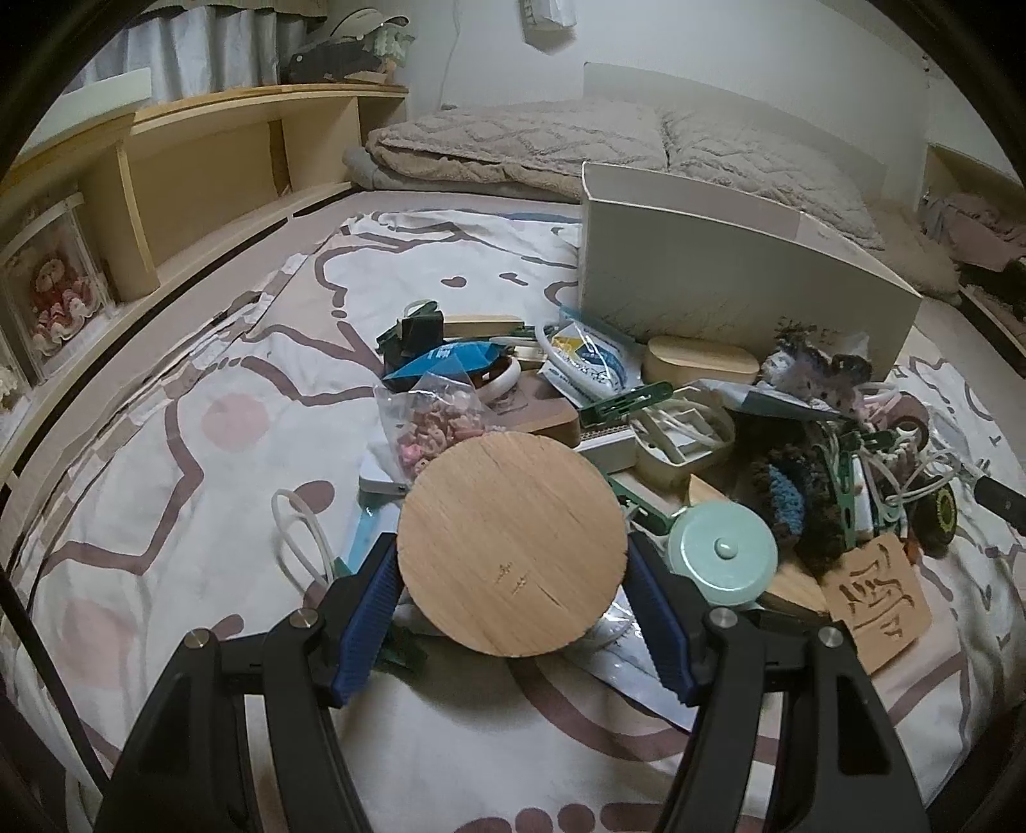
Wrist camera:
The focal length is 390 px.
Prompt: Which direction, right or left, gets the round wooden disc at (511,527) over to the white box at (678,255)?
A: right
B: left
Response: A

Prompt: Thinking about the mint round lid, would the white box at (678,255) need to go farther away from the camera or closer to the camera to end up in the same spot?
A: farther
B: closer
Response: B

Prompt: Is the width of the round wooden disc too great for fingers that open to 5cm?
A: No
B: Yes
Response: B

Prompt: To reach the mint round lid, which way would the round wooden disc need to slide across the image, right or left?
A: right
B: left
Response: A

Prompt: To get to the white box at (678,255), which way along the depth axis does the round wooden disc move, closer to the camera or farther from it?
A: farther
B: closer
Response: A

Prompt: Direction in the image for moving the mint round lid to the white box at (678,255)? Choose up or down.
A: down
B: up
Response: B

